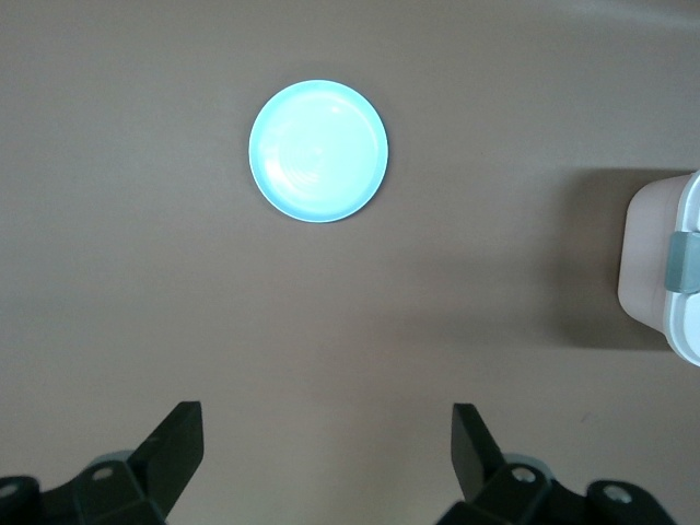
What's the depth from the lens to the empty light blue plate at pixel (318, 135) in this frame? Around 56.8 centimeters
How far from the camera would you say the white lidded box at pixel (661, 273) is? Around 49.5 centimeters
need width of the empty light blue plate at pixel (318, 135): Around 18.7 centimeters
